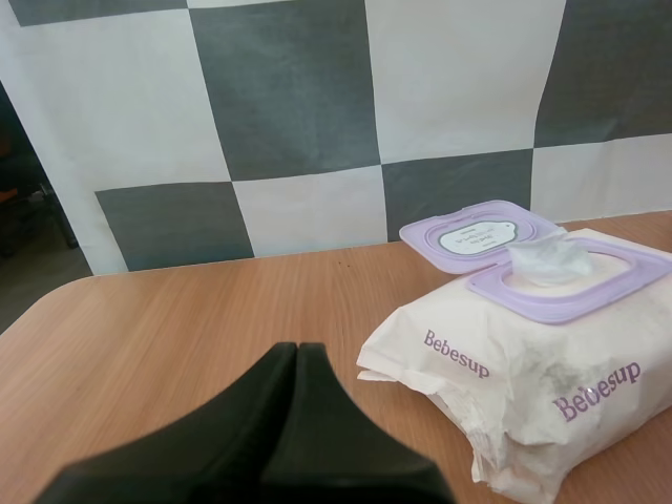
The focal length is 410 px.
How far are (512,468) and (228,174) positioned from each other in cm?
35.3

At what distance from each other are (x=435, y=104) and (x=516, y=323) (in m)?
0.247

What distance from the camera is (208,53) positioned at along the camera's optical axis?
36.0 centimetres

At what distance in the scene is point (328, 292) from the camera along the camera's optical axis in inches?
14.86

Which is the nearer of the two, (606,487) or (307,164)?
(606,487)

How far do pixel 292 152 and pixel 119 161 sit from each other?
0.581 ft

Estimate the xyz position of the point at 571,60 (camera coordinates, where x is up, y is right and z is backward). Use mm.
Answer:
(165, 197, -348)

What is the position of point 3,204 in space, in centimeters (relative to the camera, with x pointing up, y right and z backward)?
(28.2, -202.9, -241.5)

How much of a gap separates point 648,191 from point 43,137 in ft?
2.030

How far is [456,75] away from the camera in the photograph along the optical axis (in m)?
0.365

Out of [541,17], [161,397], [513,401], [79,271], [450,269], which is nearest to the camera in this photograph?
[513,401]

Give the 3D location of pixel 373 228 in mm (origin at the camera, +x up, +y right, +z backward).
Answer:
(25, 32, -446)

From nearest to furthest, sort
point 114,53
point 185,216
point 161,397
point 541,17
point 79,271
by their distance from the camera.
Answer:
1. point 161,397
2. point 541,17
3. point 114,53
4. point 185,216
5. point 79,271

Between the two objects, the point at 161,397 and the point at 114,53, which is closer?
the point at 161,397

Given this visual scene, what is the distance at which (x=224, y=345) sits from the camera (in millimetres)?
334

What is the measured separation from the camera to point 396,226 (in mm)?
445

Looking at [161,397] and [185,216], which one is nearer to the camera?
[161,397]

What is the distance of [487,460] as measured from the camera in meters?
0.184

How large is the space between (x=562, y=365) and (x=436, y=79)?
276mm

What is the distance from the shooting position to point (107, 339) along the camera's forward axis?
363 mm

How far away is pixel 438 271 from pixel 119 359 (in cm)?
28.8

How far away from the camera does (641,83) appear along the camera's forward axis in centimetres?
35.9

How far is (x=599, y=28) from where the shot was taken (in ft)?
1.080
